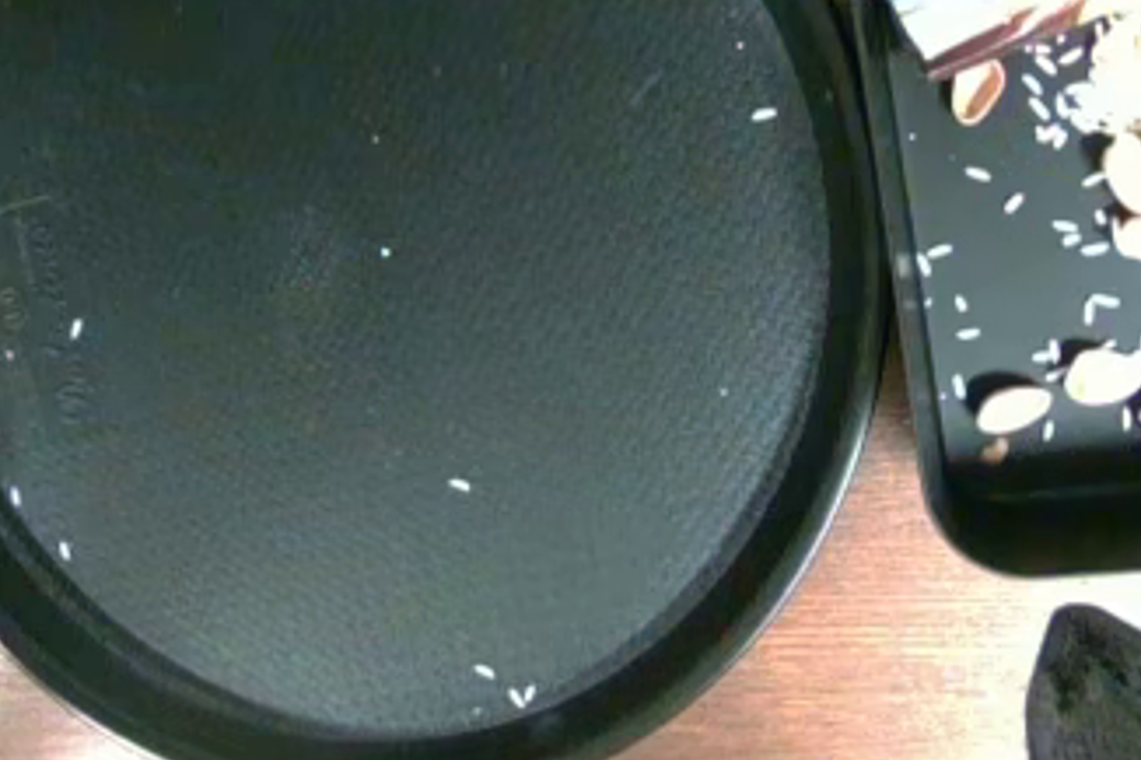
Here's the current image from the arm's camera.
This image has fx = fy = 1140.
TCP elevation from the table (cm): 26.4
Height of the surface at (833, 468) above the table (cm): 2.0
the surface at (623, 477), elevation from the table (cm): 0.0
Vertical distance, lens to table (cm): 35.2
